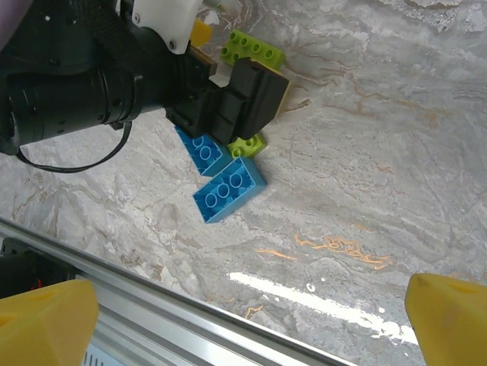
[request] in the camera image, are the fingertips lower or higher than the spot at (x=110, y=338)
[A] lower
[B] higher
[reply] [B] higher
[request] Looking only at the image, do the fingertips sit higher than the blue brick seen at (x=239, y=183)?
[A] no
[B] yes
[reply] [A] no
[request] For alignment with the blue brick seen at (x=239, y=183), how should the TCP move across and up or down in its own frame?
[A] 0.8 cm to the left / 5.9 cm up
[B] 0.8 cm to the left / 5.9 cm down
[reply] [B] 0.8 cm to the left / 5.9 cm down
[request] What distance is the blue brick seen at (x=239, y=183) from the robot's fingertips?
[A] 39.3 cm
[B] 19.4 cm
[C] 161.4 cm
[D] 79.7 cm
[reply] [B] 19.4 cm
